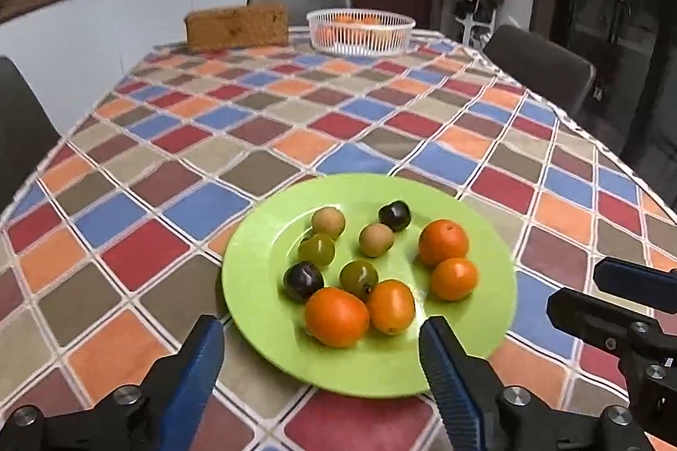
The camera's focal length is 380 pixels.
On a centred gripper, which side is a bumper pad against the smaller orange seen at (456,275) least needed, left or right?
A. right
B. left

B. left

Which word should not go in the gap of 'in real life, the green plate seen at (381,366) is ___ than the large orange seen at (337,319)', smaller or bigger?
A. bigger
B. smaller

B. smaller

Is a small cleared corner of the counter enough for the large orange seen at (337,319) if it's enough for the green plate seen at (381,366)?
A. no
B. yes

B. yes

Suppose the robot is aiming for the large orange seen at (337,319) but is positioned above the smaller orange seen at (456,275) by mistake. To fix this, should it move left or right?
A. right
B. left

B. left

